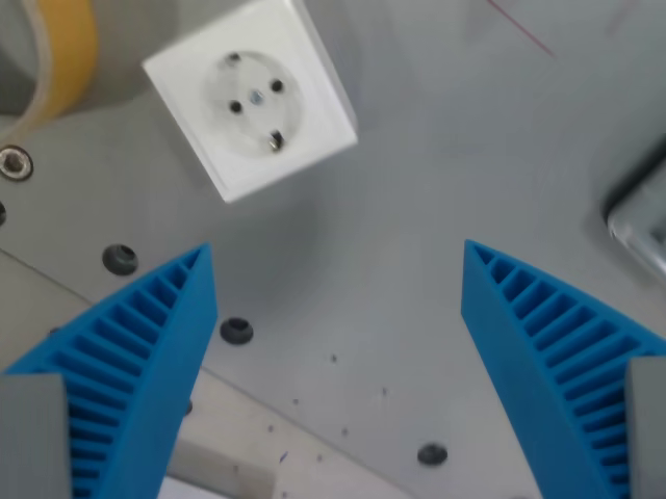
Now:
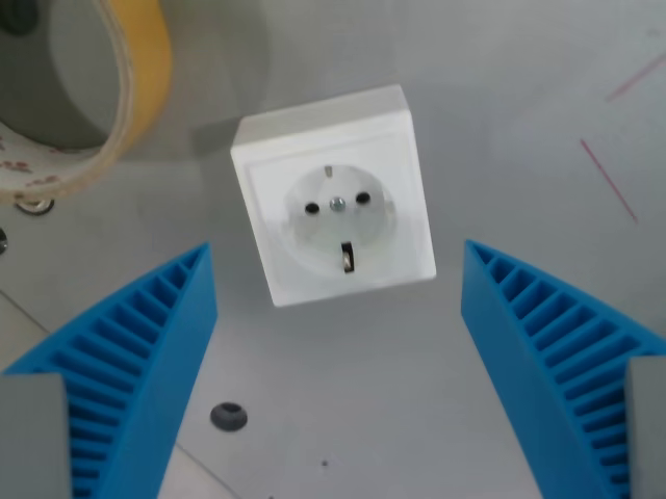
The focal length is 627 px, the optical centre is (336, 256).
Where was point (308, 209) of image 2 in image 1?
[233, 109]
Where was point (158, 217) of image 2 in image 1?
[122, 158]
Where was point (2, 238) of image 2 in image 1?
[2, 211]
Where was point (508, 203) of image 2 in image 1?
[427, 69]
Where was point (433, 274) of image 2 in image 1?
[353, 140]
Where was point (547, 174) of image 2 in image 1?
[455, 31]
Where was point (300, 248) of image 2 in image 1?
[230, 143]
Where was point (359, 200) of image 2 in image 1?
[274, 89]
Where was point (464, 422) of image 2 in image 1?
[448, 292]
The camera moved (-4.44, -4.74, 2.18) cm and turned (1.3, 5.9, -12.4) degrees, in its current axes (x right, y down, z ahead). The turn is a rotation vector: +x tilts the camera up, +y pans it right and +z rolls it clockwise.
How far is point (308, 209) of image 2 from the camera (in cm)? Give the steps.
In image 1: (233, 109)
Lens distortion: small
Without the rotation = (233, 109) rotated by (-1.3, -5.9, 12.4) degrees = (200, 95)
Disparity in y = 95 - 209 = -114 px
Pixels from centre = 95 - 256 = -161 px
Depth = (focal length * move down - pixels from centre * move ahead) / disparity = (627 * (-4.74) - (-161) * 2.18) / (-114) = (-2971.98 - (-350.98)) / (-114) = -2621 / (-114) = 23.0 cm
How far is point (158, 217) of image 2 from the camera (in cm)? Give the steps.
In image 1: (122, 158)
Lens distortion: small
Without the rotation = (122, 158) rotated by (-1.3, -5.9, 12.4) degrees = (75, 117)
Disparity in y = 117 - 217 = -100 px
Pixels from centre = 117 - 256 = -139 px
Depth = (focal length * move down - pixels from centre * move ahead) / disparity = (627 * (-4.74) - (-139) * 2.18) / (-100) = (-2971.98 - (-303.02)) / (-100) = -2668.96 / (-100) = 26.7 cm
